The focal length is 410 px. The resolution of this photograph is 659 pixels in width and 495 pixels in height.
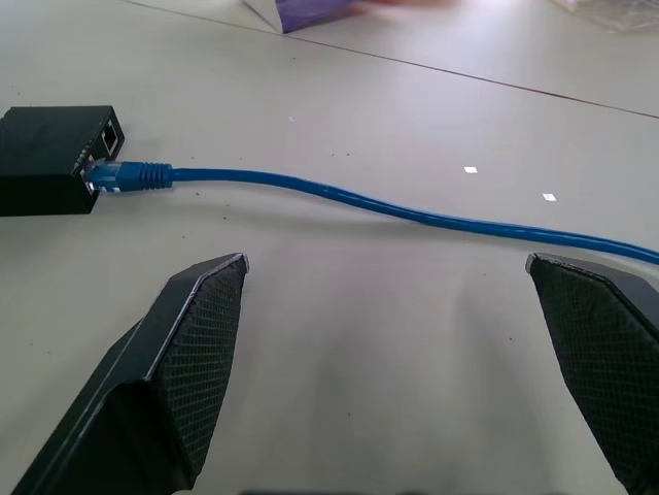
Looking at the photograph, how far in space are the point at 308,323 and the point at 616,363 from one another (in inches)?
2.77

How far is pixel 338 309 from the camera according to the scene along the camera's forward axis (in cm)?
11.8

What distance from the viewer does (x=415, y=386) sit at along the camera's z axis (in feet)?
0.349

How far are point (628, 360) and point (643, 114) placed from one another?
213 millimetres

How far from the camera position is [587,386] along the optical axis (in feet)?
0.254

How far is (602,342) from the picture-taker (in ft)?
0.239

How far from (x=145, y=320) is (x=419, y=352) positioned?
0.074m

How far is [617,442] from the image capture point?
0.069m

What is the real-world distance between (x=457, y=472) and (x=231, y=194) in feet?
0.374

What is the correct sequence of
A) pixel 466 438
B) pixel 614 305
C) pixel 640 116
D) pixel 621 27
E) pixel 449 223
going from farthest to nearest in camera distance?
pixel 621 27
pixel 640 116
pixel 449 223
pixel 466 438
pixel 614 305

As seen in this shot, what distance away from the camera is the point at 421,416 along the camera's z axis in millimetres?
101

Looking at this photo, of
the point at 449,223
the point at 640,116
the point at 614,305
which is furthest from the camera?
the point at 640,116

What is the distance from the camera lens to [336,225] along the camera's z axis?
144mm

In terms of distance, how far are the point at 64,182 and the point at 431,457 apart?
141mm

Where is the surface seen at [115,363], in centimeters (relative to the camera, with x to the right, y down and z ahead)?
(-3.0, 1.7, 5.9)

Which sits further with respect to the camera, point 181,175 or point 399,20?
point 399,20

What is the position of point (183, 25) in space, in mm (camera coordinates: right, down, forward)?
(-92, -145, 265)

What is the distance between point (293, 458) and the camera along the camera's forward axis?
92 mm

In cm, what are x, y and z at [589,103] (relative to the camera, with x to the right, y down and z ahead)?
(14.8, -8.0, 22.5)

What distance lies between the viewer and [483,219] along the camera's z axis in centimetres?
14.9

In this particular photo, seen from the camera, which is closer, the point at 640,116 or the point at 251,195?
the point at 251,195

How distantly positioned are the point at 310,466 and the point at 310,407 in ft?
0.044

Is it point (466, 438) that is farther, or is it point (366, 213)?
point (366, 213)
